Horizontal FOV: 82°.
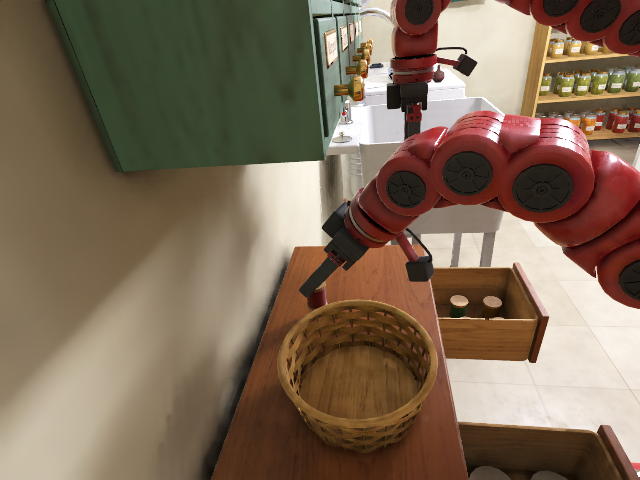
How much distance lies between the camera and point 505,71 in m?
3.17

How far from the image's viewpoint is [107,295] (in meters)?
0.27

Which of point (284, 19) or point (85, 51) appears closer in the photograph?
point (284, 19)

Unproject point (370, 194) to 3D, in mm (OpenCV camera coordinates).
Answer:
(52, -47, 379)

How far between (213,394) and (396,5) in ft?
1.83

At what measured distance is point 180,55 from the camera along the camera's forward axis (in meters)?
0.23

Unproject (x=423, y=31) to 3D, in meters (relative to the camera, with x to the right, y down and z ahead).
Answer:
(0.146, -0.293, 0.514)

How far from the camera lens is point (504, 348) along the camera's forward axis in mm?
607

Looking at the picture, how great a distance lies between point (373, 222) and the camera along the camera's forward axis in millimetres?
400

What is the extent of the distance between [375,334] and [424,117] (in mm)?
1300

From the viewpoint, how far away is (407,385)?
1.470 feet

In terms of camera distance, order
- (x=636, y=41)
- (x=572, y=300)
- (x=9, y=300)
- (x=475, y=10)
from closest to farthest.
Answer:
1. (x=9, y=300)
2. (x=636, y=41)
3. (x=572, y=300)
4. (x=475, y=10)

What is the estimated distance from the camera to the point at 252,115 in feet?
0.78

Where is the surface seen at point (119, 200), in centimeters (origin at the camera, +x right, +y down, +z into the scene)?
(-15.3, -3.0, 28.0)

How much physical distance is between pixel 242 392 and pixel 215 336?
3.61 inches

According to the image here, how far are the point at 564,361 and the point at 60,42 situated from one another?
5.562ft

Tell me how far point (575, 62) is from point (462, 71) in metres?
3.39

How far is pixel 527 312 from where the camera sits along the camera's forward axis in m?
0.61

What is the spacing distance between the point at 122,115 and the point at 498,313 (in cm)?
67.5

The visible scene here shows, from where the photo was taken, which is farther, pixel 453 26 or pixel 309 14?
pixel 453 26

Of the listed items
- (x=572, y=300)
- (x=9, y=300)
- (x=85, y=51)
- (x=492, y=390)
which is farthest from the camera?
(x=572, y=300)

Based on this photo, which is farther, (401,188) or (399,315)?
(399,315)

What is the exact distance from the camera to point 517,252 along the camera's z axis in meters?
2.01
